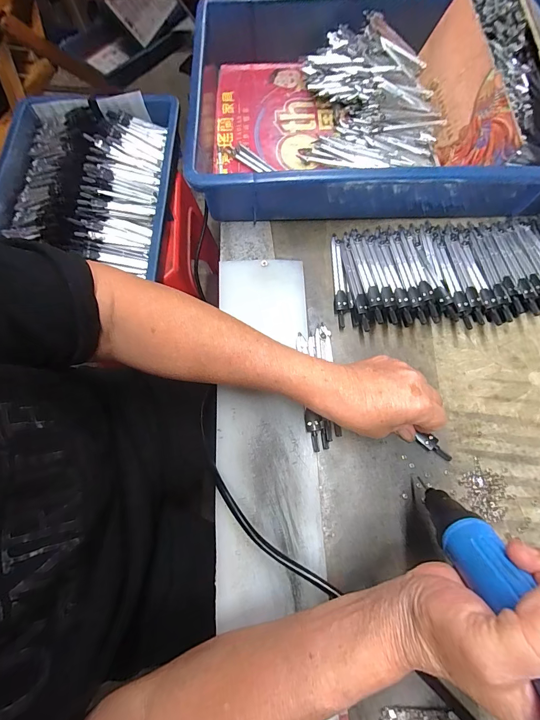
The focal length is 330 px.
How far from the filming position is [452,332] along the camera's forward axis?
352 millimetres

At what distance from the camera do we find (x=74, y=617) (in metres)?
0.216

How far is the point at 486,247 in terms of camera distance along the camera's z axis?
357mm

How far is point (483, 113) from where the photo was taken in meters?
0.349

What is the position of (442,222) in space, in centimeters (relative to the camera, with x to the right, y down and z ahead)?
(20.1, -16.0, 38.8)

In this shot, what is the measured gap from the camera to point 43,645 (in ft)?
0.630

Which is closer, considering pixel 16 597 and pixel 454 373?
pixel 16 597

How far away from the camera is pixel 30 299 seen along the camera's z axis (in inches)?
8.10

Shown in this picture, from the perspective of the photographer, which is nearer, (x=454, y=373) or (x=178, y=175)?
(x=454, y=373)

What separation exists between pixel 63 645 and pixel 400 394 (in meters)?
0.279

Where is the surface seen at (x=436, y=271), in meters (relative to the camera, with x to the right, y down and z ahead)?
(0.176, -0.093, 0.351)

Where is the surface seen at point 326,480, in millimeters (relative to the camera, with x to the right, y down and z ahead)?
(53, 112, 310)

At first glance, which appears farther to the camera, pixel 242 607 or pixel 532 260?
pixel 532 260

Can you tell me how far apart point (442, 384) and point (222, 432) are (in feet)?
0.737

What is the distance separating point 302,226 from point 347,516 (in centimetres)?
31.4

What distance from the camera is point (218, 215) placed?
0.379 metres

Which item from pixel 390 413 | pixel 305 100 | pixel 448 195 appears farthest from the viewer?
pixel 305 100

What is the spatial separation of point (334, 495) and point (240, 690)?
0.150 m

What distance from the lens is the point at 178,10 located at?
1.175 m

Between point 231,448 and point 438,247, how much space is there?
12.02 inches

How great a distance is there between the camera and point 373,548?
0.292 meters

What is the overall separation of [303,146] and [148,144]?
0.319m

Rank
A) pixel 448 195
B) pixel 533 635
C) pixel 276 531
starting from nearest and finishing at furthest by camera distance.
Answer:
pixel 533 635, pixel 276 531, pixel 448 195
